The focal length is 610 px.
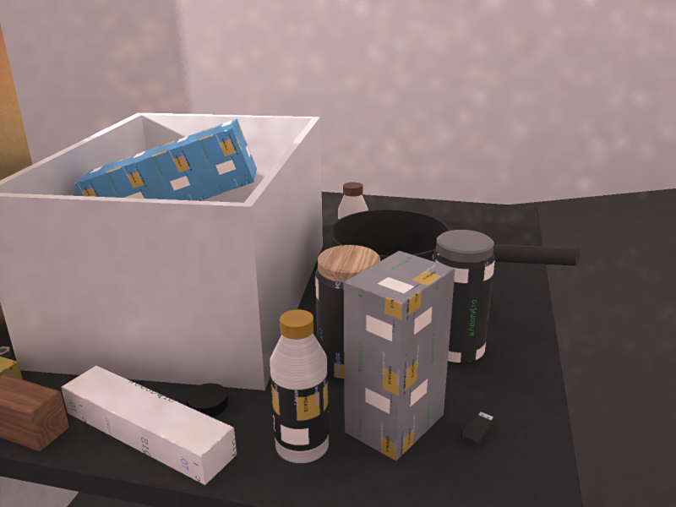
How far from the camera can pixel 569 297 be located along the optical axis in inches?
109.67

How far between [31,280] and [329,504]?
1.317ft

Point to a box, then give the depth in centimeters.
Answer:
[178,168], 76.8 centimeters

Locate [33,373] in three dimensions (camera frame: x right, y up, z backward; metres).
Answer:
(-0.360, -0.141, -0.720)

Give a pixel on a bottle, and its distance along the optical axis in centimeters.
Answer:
[299,390], 54.8 centimeters

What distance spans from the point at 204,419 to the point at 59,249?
240mm

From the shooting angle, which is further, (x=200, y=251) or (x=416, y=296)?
(x=200, y=251)

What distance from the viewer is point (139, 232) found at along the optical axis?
24.55 inches

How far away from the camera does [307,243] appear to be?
2.950 ft

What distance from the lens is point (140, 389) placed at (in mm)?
633

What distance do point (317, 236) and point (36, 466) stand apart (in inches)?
20.71

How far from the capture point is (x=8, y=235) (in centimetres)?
64.8

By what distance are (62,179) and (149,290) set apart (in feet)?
0.776

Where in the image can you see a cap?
[208, 399]

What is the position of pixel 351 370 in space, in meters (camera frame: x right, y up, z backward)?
(0.013, -0.112, -0.583)

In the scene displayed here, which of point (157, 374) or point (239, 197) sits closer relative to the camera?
point (157, 374)

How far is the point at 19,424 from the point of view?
1.954 ft

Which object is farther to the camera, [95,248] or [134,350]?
[134,350]

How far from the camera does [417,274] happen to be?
22.09 inches

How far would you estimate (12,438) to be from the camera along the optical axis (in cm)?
61.1
